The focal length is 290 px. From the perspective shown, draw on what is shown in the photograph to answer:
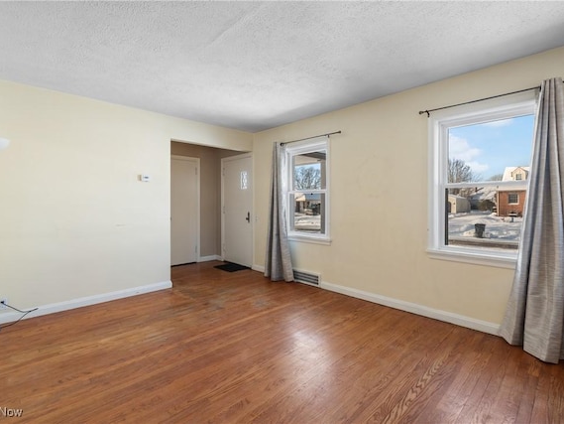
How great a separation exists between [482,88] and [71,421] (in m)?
4.06

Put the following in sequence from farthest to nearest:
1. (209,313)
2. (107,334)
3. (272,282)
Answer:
1. (272,282)
2. (209,313)
3. (107,334)

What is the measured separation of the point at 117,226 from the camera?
376cm

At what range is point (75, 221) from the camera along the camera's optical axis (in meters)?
3.44

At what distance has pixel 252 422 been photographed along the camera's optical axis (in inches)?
64.5

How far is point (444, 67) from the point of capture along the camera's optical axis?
2692 mm

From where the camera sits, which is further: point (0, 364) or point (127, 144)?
point (127, 144)

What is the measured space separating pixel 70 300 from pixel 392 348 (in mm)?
3556

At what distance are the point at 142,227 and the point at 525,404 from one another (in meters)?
4.19

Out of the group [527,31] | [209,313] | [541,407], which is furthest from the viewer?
[209,313]

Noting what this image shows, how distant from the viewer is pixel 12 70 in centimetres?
278

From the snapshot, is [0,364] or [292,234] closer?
[0,364]

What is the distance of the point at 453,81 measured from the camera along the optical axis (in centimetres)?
293

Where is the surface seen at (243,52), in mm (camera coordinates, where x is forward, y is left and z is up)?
(2423, 324, 1340)

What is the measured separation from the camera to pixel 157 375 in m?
2.09

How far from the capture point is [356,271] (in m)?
3.78

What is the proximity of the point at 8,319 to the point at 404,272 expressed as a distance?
4.29 m

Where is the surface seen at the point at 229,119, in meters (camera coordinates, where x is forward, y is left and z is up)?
(4.37, 0.79, 1.39)

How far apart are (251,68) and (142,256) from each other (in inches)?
112

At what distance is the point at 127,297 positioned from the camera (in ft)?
12.5

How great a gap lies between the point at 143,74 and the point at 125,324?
2515 millimetres

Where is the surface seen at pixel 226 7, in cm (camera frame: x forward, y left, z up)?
(186, 36, 132)

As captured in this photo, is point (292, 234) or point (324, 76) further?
point (292, 234)
